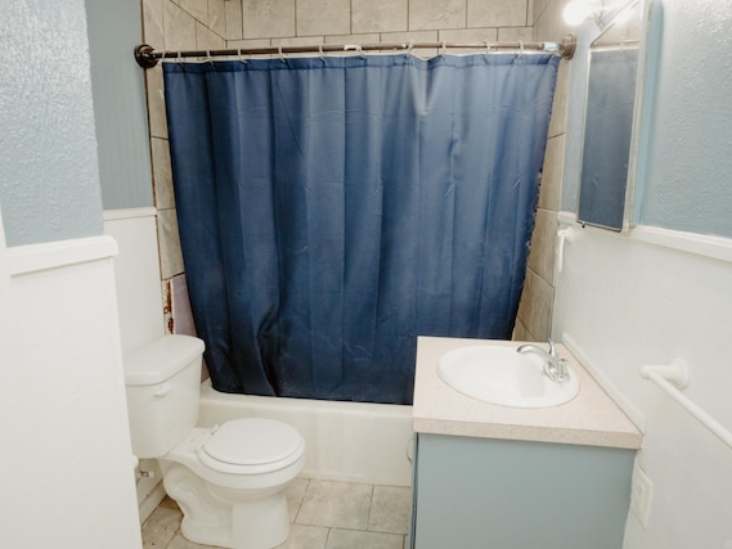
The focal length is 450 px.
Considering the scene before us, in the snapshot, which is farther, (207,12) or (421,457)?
(207,12)

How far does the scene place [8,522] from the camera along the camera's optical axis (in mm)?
727

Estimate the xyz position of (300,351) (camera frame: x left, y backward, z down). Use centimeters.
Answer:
(31, -210, 36)

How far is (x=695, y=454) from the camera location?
2.84ft

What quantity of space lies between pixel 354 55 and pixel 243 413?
5.42ft

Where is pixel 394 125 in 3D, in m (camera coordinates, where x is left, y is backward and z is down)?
(-0.12, -1.86, -0.61)

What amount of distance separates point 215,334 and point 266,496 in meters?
0.78

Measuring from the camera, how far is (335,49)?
5.91 feet

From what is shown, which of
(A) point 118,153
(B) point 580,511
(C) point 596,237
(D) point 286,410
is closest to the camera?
(B) point 580,511

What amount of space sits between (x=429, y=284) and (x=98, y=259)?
1329 mm

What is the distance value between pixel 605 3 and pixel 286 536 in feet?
6.99

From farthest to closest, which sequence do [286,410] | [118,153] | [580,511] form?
[286,410], [118,153], [580,511]

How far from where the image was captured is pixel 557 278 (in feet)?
5.59

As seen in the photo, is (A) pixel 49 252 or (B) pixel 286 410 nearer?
(A) pixel 49 252

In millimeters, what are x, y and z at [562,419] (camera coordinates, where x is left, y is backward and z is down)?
(-487, -1130, 360)

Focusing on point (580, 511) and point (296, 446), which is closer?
point (580, 511)

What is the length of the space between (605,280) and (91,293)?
4.31 feet

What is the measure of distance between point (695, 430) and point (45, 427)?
3.93ft

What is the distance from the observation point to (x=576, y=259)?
1.54 meters

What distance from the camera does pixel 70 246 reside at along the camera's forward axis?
823mm

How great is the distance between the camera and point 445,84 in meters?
1.80

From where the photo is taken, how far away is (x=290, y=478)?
5.41ft

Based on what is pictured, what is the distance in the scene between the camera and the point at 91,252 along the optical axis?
2.86 ft
